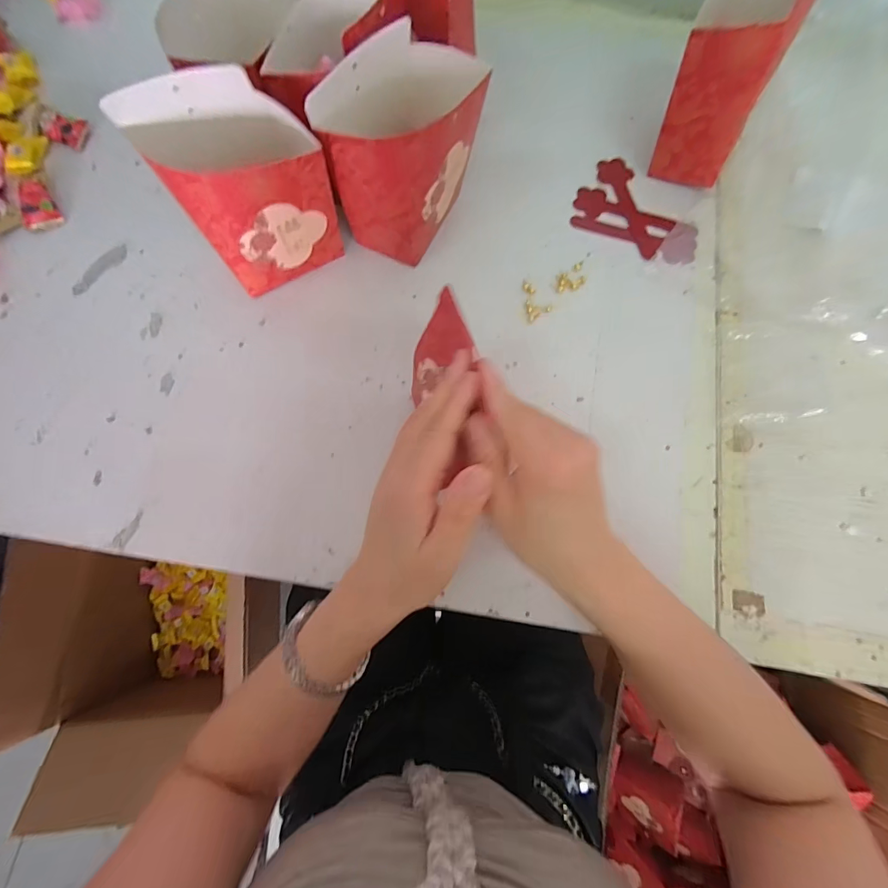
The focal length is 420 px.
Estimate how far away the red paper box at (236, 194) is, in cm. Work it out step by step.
Opposite edges: (167, 74), (322, 266)
Real span ≈ 20.8 cm
Span in pixels = √((322 - 167)² + (266 - 74)²) = 247 px
Distance = focal length × real span / span in pixels = 420 × 20.8 / 247 = 35.4 cm
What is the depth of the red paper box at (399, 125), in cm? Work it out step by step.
Opposite edges: (472, 54), (359, 245)
Real span ≈ 19.2 cm
Span in pixels = √((472 - 359)² + (245 - 54)²) = 222 px
Distance = focal length × real span / span in pixels = 420 × 19.2 / 222 = 36.3 cm
